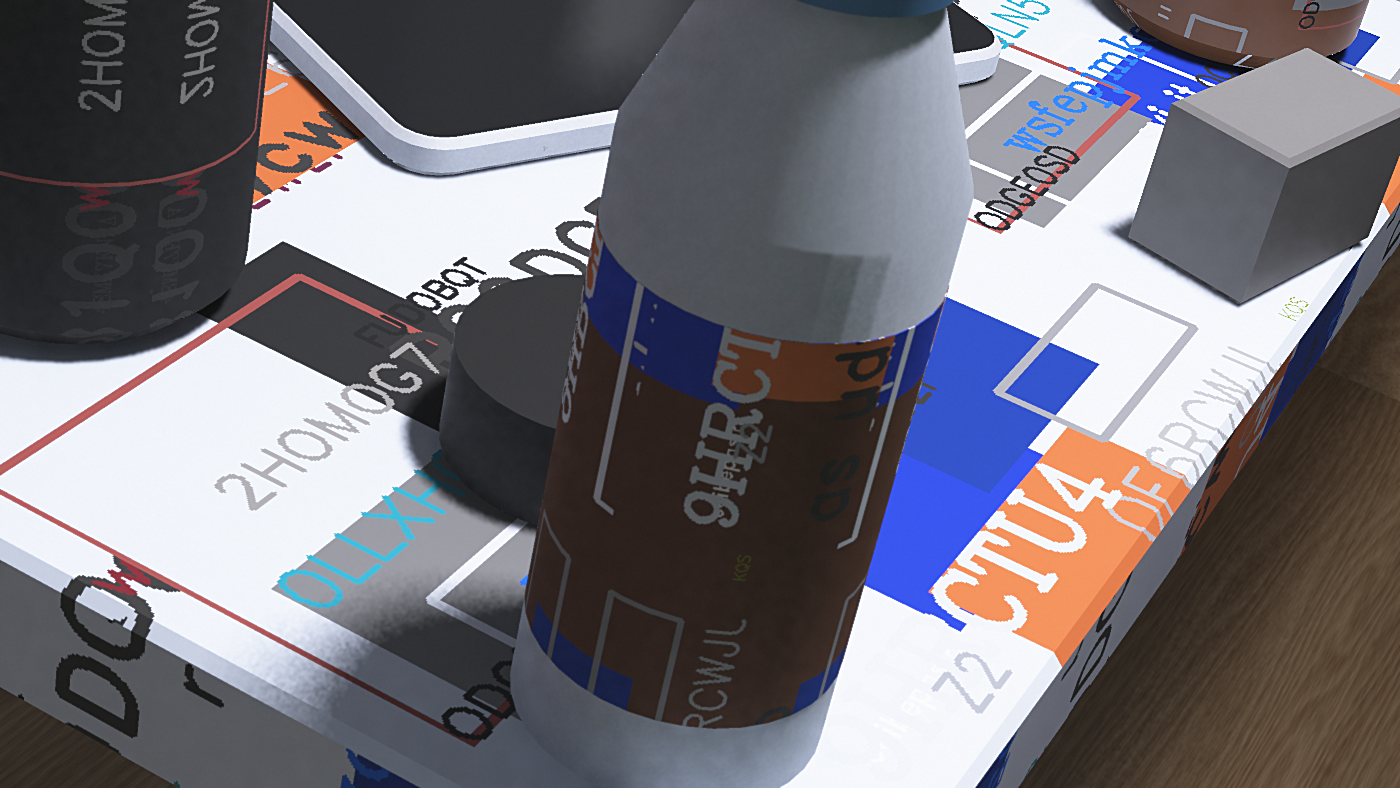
How much farther from the viewer is the block at (1269, 173) than the spot at (722, 258)? (Unit: mm) Just the number.
180
From the camera, how far is the spot at (763, 182)? (Unit: mm) Just the number.
309
What's the z-distance of the spot at (1261, 18) from the camera? (Unit: mm) Just the number.
587
Find the depth of the spot at (985, 52). (Unit: mm) Just the number.
563
Looking at this photo, is the spot at (489, 489) or the spot at (973, 204) farther from where the picture was taken?
spot at (973, 204)
I'm wondering how far the spot at (489, 489) is from the block at (1269, 173). (Unit: mm) Just the number.
174
How far from the camera would you say the spot at (483, 735) is? (Unit: mm) Just the number.
366
